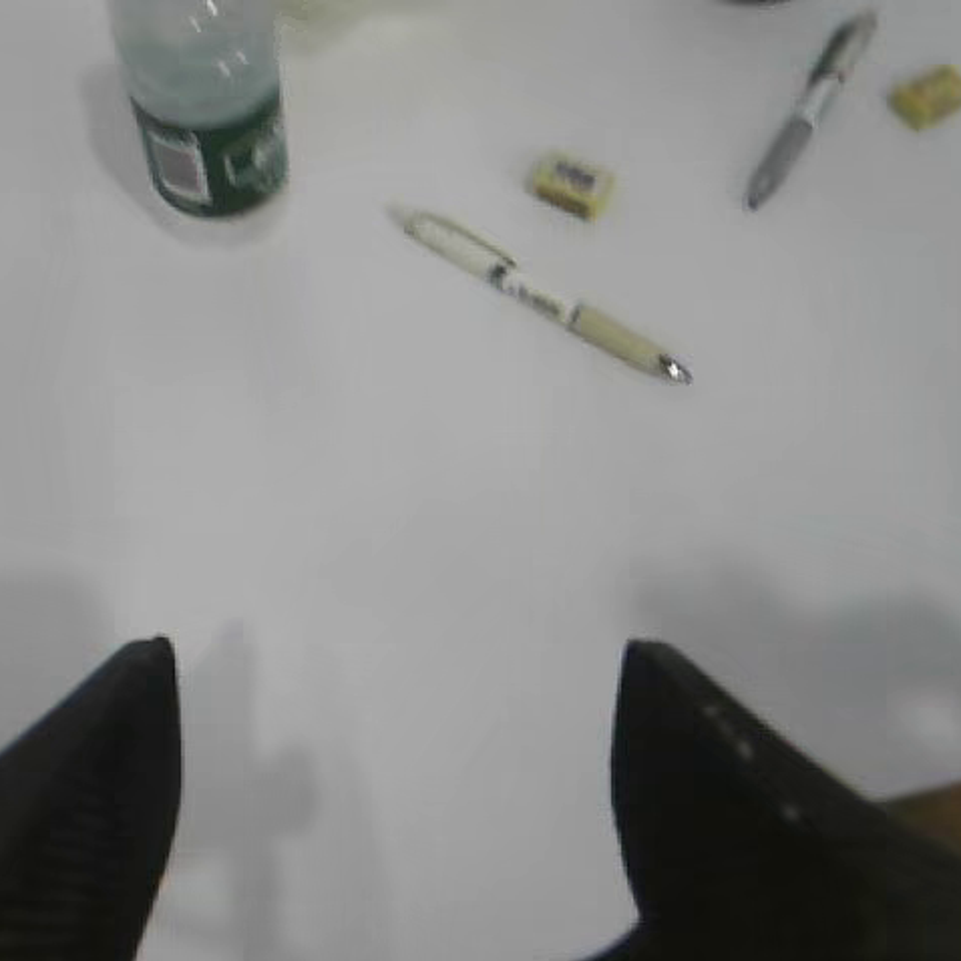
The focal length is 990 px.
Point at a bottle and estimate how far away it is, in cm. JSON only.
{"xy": [200, 59], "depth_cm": 34.6}
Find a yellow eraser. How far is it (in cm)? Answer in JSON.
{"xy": [941, 91], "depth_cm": 46.9}
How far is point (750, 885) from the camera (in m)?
0.08
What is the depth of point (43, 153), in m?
0.46
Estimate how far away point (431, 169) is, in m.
0.46
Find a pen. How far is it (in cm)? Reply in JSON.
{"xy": [437, 232], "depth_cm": 43.9}
